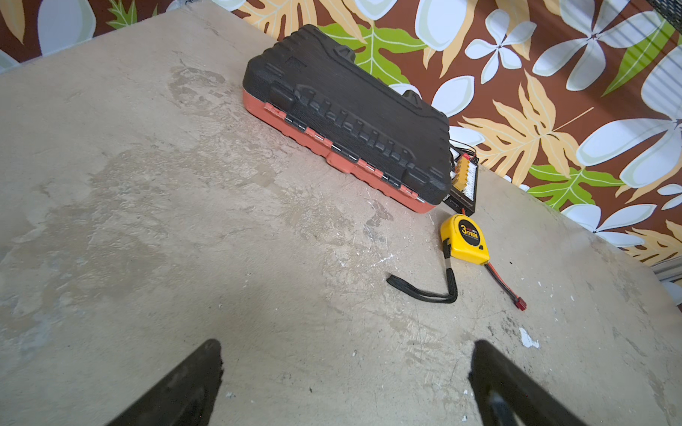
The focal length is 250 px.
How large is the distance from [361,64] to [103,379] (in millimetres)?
504

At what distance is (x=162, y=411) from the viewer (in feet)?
0.21

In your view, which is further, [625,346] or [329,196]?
[625,346]

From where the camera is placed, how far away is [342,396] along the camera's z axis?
18.5 centimetres

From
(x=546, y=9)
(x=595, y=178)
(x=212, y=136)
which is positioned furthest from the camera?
(x=595, y=178)

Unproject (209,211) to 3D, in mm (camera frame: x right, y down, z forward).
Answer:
(-113, -1, 220)

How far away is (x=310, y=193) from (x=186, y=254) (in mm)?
128

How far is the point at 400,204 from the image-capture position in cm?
33.1

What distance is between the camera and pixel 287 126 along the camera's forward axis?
0.960 ft

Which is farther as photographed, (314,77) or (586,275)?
(586,275)

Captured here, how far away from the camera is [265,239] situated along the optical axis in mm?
227

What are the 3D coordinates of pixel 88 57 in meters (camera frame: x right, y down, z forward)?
(-0.249, -0.144, 0.255)

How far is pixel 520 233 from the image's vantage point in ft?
1.39

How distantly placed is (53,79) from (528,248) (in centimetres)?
61.0

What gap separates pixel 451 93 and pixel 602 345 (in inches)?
17.15

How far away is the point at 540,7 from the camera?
365mm

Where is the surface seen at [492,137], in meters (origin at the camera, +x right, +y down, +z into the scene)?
(0.311, -0.144, 0.509)

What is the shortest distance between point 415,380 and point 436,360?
3.1 centimetres

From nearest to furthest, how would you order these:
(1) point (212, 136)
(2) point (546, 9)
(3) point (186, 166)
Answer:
(3) point (186, 166)
(1) point (212, 136)
(2) point (546, 9)

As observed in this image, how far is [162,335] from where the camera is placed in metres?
0.16

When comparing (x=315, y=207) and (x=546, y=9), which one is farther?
(x=546, y=9)

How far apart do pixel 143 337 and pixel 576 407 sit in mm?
415

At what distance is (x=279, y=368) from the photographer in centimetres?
17.9
